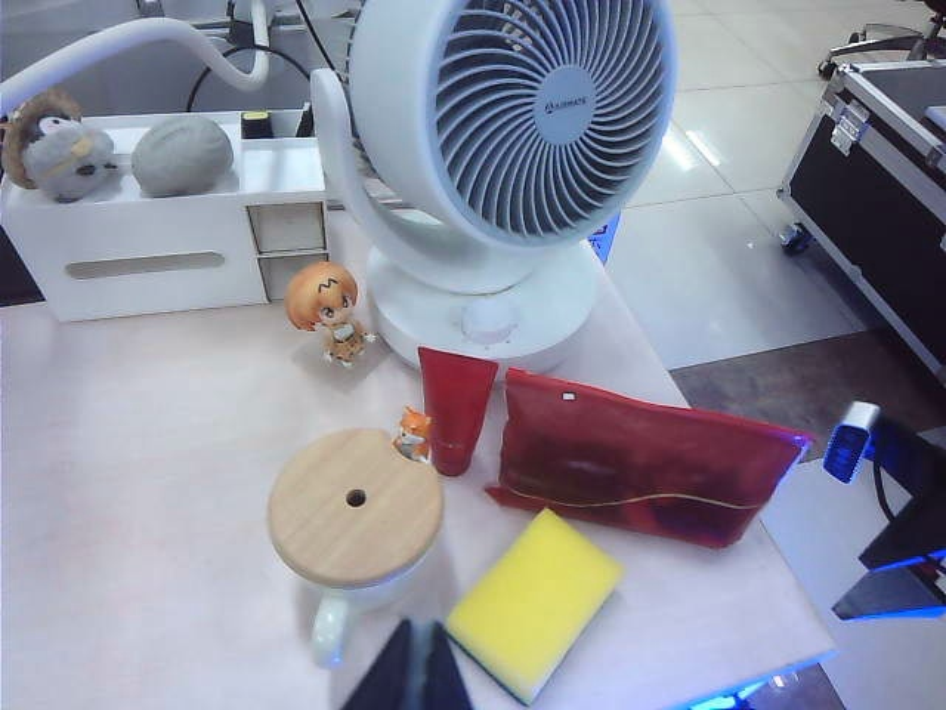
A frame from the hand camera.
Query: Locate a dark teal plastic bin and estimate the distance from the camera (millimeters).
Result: I don't see the dark teal plastic bin anywhere in the frame.
